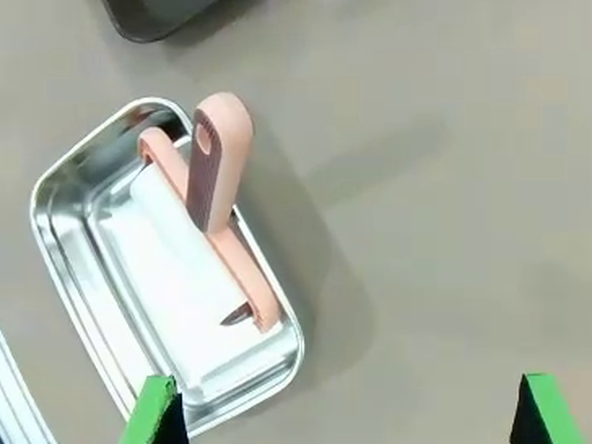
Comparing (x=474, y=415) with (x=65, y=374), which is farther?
(x=65, y=374)

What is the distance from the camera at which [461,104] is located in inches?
13.26

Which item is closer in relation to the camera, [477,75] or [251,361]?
[477,75]

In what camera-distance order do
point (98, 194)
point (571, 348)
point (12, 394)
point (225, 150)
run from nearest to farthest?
point (225, 150) → point (571, 348) → point (98, 194) → point (12, 394)

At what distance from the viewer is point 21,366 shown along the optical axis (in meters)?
0.421

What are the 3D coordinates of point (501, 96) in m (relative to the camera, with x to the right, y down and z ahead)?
(0.120, -0.075, 0.330)

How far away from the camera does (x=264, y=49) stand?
37.2cm

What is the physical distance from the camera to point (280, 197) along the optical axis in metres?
0.366

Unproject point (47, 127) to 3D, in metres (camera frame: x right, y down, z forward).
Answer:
(-0.188, -0.071, 0.419)

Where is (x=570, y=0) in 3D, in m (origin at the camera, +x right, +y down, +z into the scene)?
(0.164, -0.138, 0.319)

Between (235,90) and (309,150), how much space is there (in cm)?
6.5

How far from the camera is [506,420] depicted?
32.5cm

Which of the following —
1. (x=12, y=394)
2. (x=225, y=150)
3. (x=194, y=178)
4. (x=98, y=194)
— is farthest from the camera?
(x=12, y=394)

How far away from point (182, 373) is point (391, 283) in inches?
5.88

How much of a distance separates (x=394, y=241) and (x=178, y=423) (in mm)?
236

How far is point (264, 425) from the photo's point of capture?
14.40 inches

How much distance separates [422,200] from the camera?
342 millimetres

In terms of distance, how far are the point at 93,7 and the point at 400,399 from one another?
0.352 metres

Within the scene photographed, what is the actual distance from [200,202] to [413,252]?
13.1 centimetres

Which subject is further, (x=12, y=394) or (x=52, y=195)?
(x=12, y=394)

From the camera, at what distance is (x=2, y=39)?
0.437m

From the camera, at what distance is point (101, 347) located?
1.132 feet

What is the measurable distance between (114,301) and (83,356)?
0.060 m
